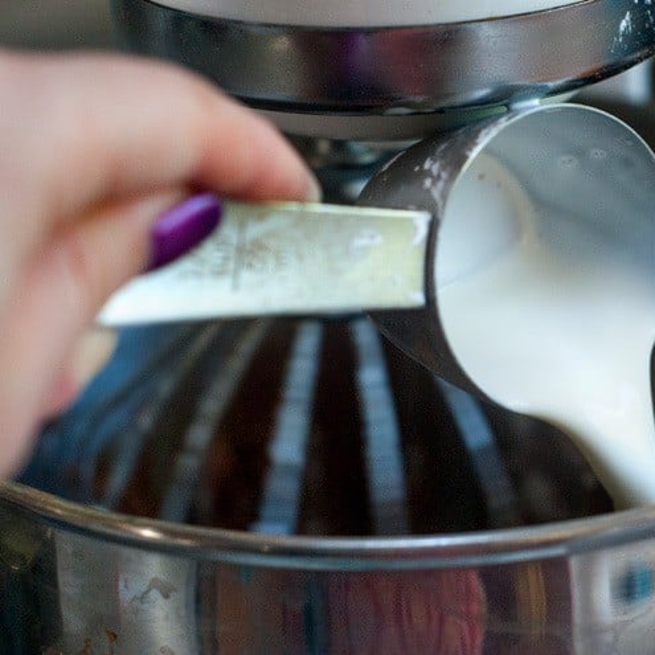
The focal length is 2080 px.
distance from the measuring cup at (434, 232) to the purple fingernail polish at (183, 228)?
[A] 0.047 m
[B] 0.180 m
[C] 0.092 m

[A]

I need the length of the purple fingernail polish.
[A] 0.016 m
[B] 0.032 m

[A]

